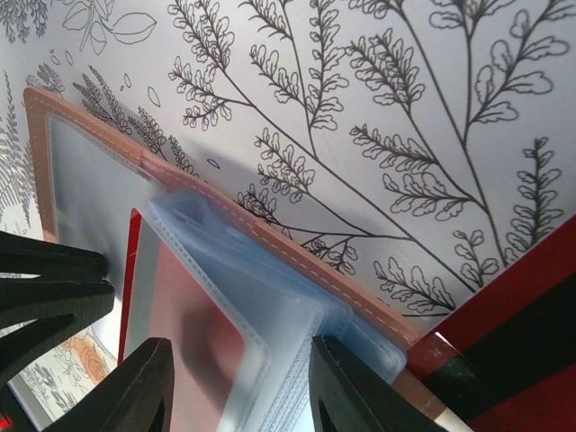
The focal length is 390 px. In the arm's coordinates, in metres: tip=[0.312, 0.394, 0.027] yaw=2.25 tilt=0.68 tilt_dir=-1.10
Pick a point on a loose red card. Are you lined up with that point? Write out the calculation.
Loose red card: at (566, 296)
Where the gripper would land if lowered straight down: (250, 352)
Gap right in the image ≈ 0.056 m
Gap up in the image ≈ 0.029 m
Image right, in the arm's axes = (cos(yaw), sin(yaw)) = (cos(2.25), sin(2.25)) = (-0.628, 0.778)
Image up, in the arm's axes = (-sin(yaw), cos(yaw)) = (-0.778, -0.628)
Move = gap right × image right + gap up × image up = 0.056 × (-0.628, 0.778) + 0.029 × (-0.778, -0.628) = (-0.058, 0.025) m
Goal = tip + move = (0.312, 0.394) + (-0.058, 0.025) = (0.254, 0.419) m
Length of the move = √((-0.058)² + 0.025²) = 0.063 m
Lined up (within 0.02 m)? 0.063 ≥ 0.02, so no
